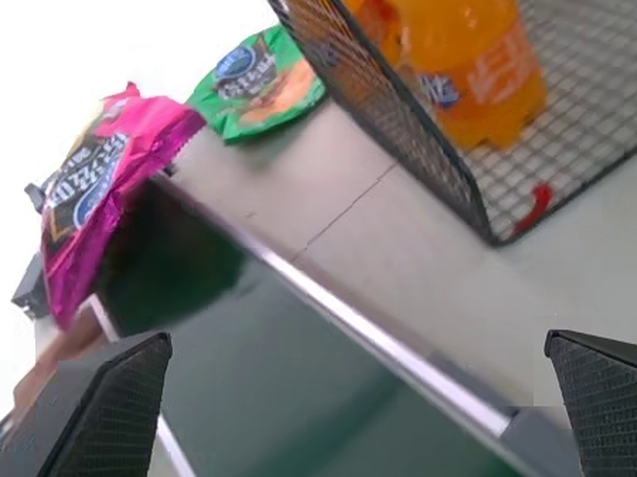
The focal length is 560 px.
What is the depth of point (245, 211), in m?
0.454
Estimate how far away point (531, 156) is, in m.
0.310
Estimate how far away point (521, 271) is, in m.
0.273
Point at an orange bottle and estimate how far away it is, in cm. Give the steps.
Pixel: (466, 44)
Endpoints: (409, 63), (519, 13)
Span in pixels = √((519 − 409)² + (63 − 13)²) = 121 px
Actual span ≈ 6.2 cm
Distance = focal length × actual span / span in pixels = 560 × 6.2 / 121 = 28.7 cm
